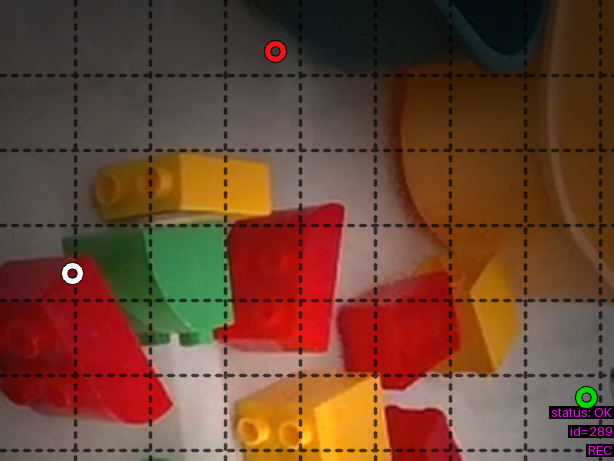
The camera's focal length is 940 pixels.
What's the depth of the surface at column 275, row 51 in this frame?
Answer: The image puts the surface at column 275, row 51 at a depth of 0.339 m.
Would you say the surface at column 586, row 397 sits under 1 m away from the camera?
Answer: yes
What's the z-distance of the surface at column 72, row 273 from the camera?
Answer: Relative to the camera, the surface at column 72, row 273 sits at a depth of 0.211 m.
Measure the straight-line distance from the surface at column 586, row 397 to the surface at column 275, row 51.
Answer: The actual distance between the surface at column 586, row 397 and the surface at column 275, row 51 is close to 0.319 m.
